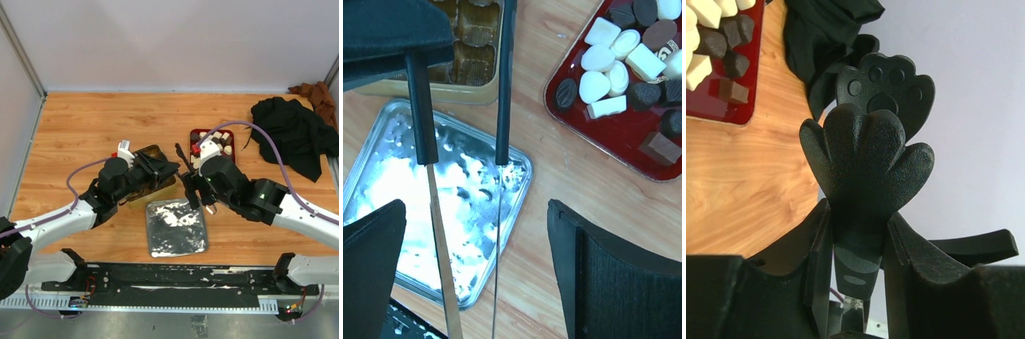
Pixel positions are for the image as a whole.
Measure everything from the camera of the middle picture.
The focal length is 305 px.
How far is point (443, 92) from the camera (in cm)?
30.3
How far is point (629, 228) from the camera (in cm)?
32.5
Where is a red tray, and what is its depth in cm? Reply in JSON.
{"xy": [624, 137], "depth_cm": 32.9}
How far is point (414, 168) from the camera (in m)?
0.343
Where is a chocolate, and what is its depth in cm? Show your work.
Position in the image: (643, 62)
Opposite edges: (632, 51), (657, 75)
Size in the image = sqrt((657 - 632)^2 + (75 - 51)^2) = 35 px
Physical size ≈ 3.7 cm
Distance from the camera = focal length * physical size / size in the image = 305 * 3.7 / 35 = 32.2 cm
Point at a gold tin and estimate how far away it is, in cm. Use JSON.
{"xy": [466, 94], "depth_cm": 30.0}
